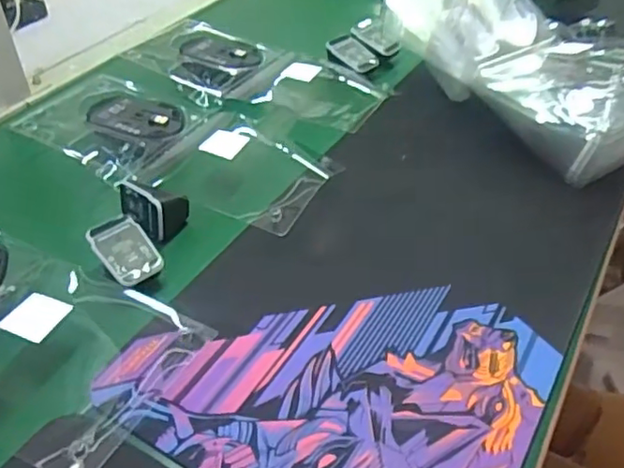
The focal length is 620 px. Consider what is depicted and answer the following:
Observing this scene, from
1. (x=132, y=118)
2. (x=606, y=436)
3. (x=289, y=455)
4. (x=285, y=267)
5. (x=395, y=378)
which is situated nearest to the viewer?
(x=289, y=455)

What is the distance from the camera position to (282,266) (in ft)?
1.970

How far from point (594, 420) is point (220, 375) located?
0.546 m

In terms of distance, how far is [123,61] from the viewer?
2.576 feet

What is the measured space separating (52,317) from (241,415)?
170 millimetres

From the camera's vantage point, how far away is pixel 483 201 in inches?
25.58

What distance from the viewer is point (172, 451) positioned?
0.424 meters

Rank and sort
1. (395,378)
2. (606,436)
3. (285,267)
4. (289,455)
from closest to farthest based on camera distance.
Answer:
1. (289,455)
2. (395,378)
3. (285,267)
4. (606,436)

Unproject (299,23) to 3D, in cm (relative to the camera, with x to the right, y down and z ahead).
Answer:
(-2.1, -34.8, 102.1)

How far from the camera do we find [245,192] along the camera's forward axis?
2.252 feet

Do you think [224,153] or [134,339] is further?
[224,153]

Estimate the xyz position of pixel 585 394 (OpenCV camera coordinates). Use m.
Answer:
(0.345, 0.203, 0.779)

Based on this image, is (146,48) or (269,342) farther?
(146,48)

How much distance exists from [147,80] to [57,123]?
130 millimetres

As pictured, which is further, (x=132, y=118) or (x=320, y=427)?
(x=132, y=118)

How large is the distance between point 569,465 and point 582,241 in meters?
0.350

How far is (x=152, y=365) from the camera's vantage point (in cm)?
47.5

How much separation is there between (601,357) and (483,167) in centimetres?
42.6

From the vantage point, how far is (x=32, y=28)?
0.946 m

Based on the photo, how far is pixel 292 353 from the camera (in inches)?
19.16

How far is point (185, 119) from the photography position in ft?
2.279

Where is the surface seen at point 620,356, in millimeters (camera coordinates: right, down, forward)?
(451, 178, 901)

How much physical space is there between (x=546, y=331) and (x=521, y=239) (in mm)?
129
